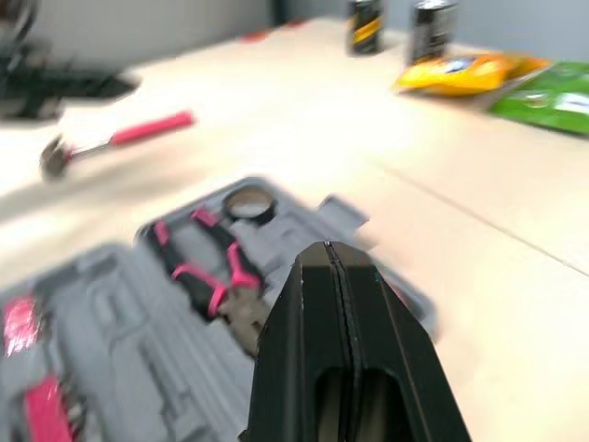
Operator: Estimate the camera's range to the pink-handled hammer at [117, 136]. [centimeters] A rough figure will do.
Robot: 42 centimeters
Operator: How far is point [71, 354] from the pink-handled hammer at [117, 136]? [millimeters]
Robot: 295 millimeters
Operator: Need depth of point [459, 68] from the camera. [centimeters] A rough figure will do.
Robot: 43 centimeters
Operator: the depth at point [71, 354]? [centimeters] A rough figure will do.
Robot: 20 centimeters
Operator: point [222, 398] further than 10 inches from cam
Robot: no
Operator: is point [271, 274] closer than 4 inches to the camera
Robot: no
